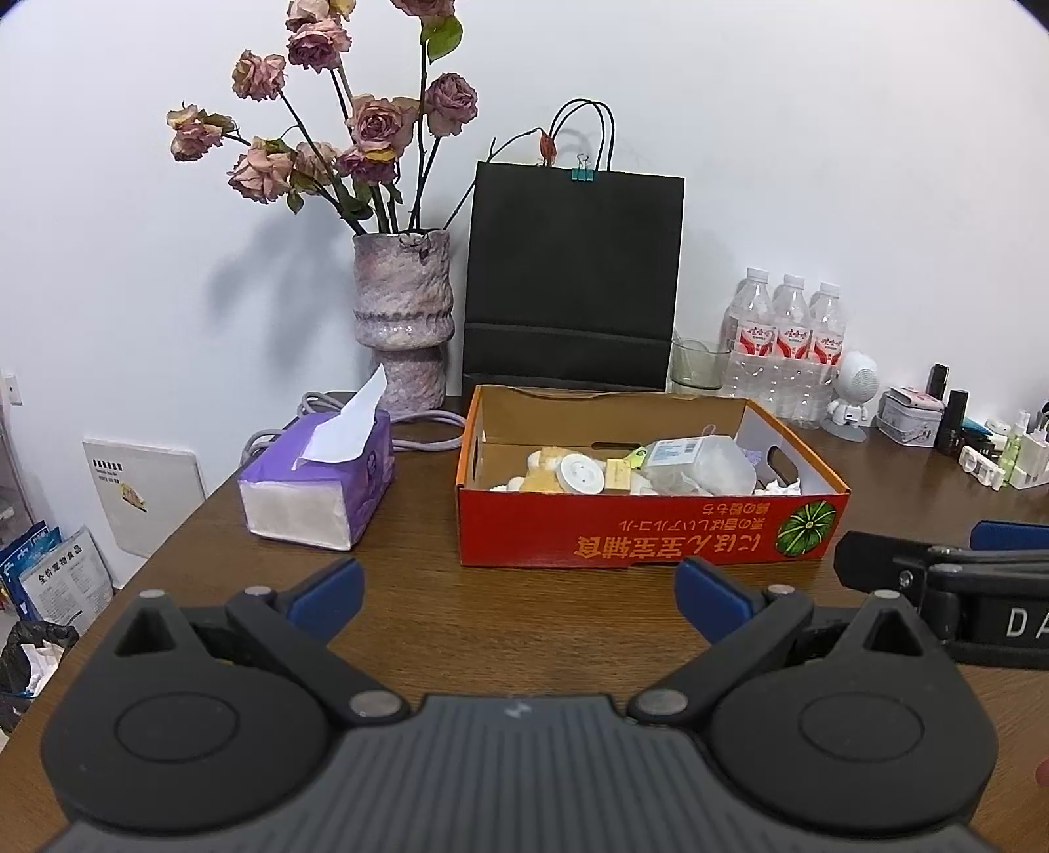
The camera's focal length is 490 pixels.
**Which direction, right or left, would a robot push the purple tissue pack to get it to the cardboard box near (x=504, y=528)?**
right

**Using the wrist camera's axes, express the position of the cardboard box near (x=504, y=528) relative to the mottled purple vase near (x=402, y=312) as left/right, up/down and forward/back distances. Give it in centimetres.**
right by 13.4 centimetres, down by 22.3 centimetres, back by 22.3 centimetres

**Which way along the image's horizontal axis does the black paper bag near (x=573, y=264) need to go to meet the mottled purple vase? Reply with left or right.**
left

